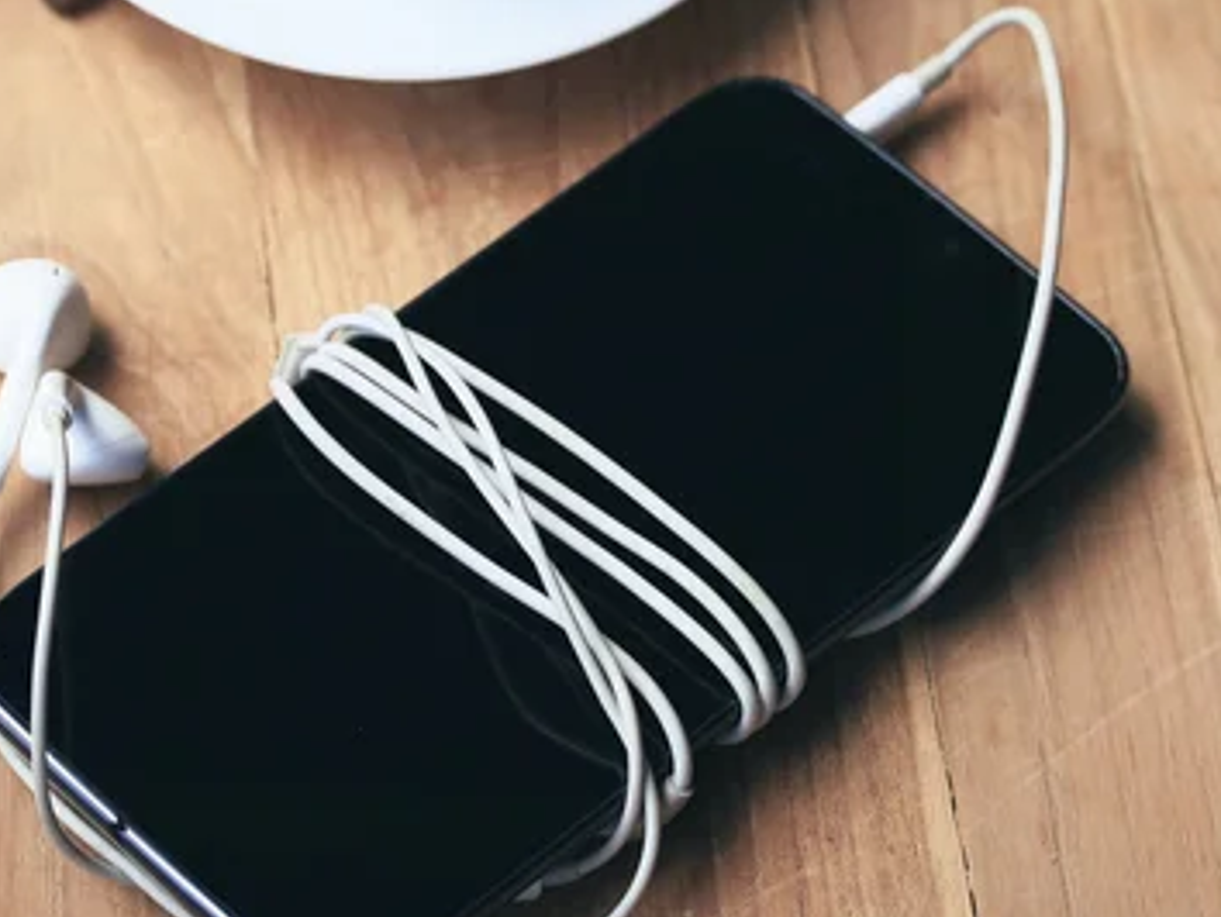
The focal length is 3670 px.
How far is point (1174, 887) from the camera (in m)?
0.505
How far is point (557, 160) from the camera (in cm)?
55.7
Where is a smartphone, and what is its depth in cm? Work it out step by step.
Location: (422, 670)
Edge pixels: (112, 835), (970, 225)
Apparent size = √((970 - 112)² + (835 - 225)²) = 1053 px
Real size ≈ 14.5 cm
Depth = focal length · real size / apparent size = 3670 · 14.5 / 1053 = 50.5 cm
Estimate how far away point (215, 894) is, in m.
0.476
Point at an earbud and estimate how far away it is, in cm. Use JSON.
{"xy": [22, 349], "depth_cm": 51.7}
